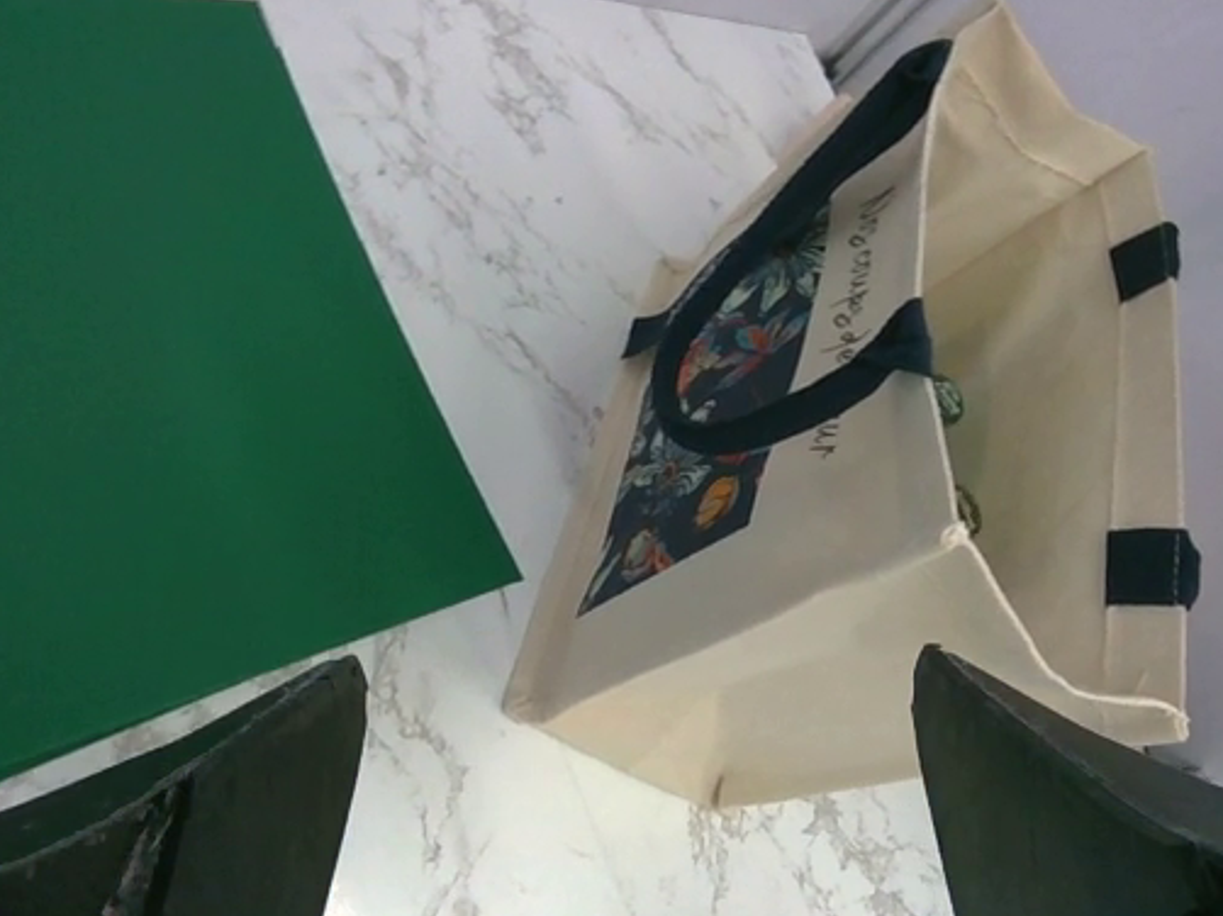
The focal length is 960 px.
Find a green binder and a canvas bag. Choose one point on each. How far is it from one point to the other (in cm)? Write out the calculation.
Green binder: at (157, 468), depth ≈ 35.5 cm
Canvas bag: at (829, 490), depth ≈ 34.6 cm
Gap in the image plane ≈ 24.9 cm
Depth gap = 35.5 - 34.6 = 0.9 cm
Straight-line distance = sqrt(gap in the image plane^2 + depth gap^2) = sqrt(24.9^2 + 0.9^2) = 24.9 cm
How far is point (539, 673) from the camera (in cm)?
48.2
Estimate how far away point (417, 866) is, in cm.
42.4
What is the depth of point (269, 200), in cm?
43.3
